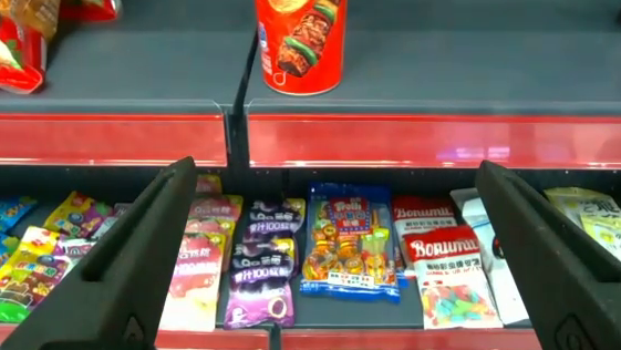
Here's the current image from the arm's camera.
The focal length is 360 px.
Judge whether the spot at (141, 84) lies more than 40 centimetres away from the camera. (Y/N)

N

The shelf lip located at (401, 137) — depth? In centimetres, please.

About 27.3 centimetres from the camera.

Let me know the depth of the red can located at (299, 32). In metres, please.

Approximately 0.254 metres.

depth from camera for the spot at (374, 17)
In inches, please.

That's 15.8 inches.

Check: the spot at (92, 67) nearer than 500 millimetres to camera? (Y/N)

Y

